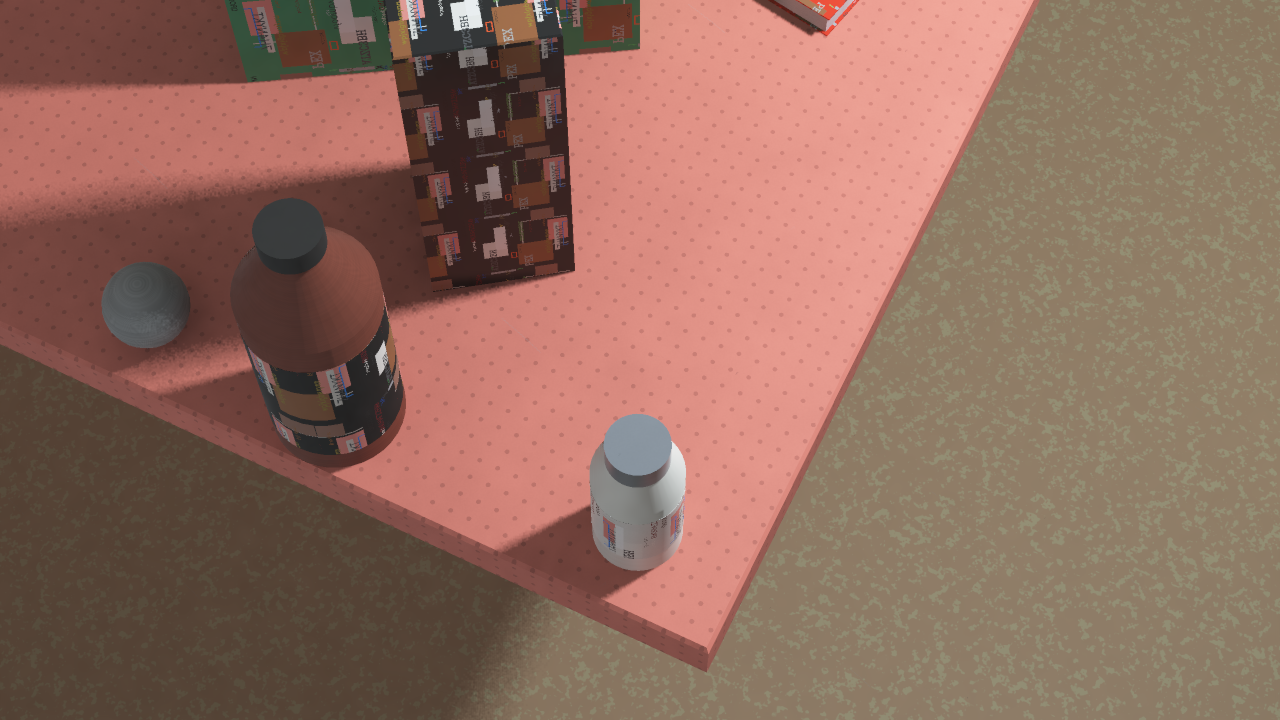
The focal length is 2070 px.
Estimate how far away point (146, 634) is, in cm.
161.8
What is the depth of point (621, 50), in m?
1.121
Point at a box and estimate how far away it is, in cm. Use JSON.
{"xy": [485, 136], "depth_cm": 93.6}
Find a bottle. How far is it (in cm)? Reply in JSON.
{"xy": [318, 337], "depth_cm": 89.8}
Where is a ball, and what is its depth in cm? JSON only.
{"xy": [145, 305], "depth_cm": 100.2}
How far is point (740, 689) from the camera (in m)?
1.599
